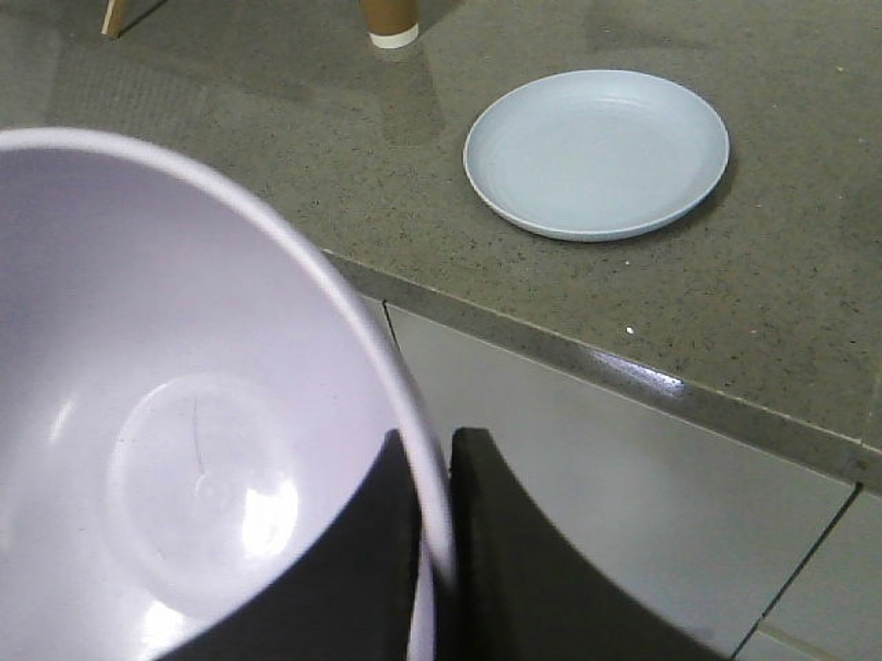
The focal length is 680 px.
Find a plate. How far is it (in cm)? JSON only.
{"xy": [583, 154], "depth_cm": 60.6}
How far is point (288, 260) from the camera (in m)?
0.132
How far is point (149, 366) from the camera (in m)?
0.159
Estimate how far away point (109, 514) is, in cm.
15.8
